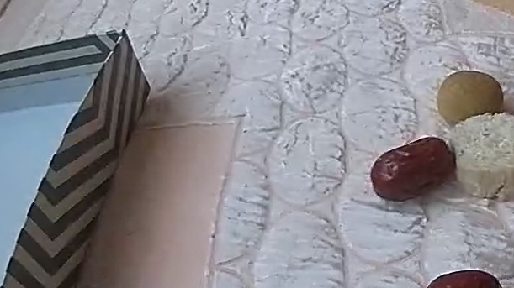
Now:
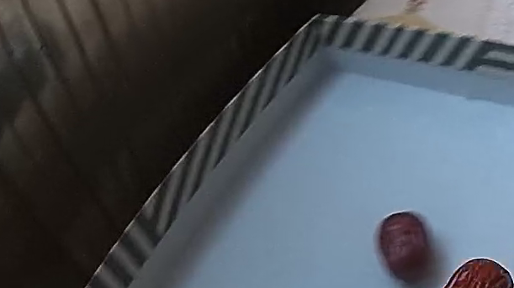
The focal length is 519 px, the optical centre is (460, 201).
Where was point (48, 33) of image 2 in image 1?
out of view
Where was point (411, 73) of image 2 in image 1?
out of view
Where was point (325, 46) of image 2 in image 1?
out of view
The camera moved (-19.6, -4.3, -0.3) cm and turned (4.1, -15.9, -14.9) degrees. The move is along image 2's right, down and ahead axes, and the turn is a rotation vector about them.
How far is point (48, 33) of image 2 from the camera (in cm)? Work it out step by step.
Match in image 1: out of view, so can't triangulate
Depth ≈ 20.5 cm
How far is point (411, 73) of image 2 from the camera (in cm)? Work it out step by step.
Match in image 1: out of view, so can't triangulate
Depth ≈ 27.1 cm
